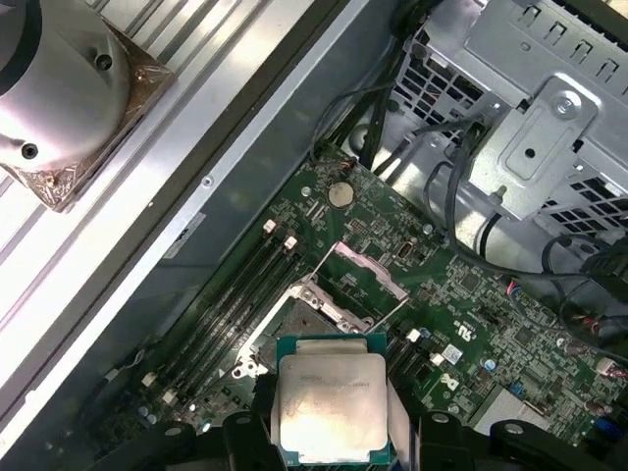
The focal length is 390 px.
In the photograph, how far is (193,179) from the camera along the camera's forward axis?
0.163 meters

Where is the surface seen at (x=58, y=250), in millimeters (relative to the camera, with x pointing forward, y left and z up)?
(339, 223, -10)

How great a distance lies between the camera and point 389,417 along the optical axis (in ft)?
0.485

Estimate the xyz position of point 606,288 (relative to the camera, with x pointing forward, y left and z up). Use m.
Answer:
(0.255, -0.196, -0.033)

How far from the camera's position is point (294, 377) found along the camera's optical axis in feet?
0.506

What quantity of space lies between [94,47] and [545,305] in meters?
0.423

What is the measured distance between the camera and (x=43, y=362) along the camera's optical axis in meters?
0.159

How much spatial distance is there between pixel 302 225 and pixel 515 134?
0.160 m

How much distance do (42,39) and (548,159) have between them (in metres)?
0.329

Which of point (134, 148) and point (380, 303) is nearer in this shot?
point (380, 303)

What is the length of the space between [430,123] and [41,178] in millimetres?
332

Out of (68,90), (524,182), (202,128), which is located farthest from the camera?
(202,128)

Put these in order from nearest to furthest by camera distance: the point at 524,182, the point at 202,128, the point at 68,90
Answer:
the point at 524,182, the point at 68,90, the point at 202,128

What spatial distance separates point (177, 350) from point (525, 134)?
0.940 ft

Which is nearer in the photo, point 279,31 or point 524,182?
point 524,182

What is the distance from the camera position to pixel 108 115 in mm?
318

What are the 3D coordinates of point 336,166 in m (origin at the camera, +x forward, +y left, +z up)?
(0.313, -0.020, 0.059)

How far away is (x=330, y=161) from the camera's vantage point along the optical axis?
313 millimetres

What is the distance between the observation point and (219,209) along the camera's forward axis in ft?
0.731

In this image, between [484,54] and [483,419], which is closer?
[484,54]

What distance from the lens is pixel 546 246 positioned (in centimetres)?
29.5

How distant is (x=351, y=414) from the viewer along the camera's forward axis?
152 millimetres
